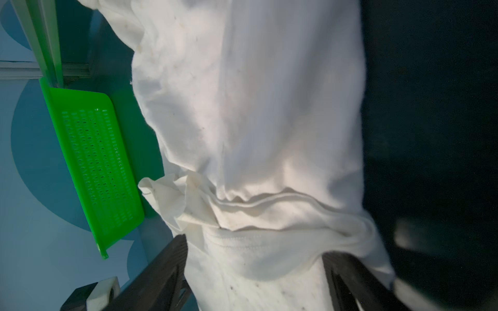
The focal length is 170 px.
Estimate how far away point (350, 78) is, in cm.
7.4
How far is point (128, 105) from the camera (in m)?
0.311
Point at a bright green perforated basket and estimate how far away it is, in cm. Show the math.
Pixel: (82, 110)
Edge pixels: (74, 90), (123, 236)
Apparent span = √((123 - 74)² + (236 - 90)²) = 154 px
True span ≈ 30.3 cm
Distance from the camera = focal length · true span / apparent span = 170 · 30.3 / 154 = 33.4 cm
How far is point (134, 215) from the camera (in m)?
0.413
